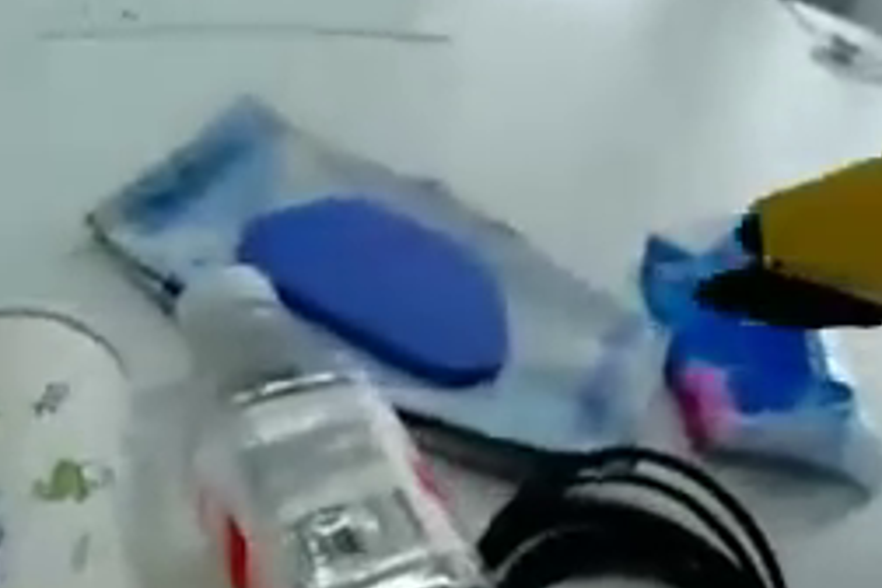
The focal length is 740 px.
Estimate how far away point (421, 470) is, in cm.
17.4
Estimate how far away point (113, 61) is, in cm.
37.0
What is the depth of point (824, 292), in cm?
16.7
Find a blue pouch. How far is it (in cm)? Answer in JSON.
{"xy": [362, 285], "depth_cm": 27.0}
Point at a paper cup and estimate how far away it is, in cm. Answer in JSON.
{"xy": [8, 505], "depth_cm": 12.9}
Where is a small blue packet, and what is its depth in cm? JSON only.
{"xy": [768, 383], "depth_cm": 28.3}
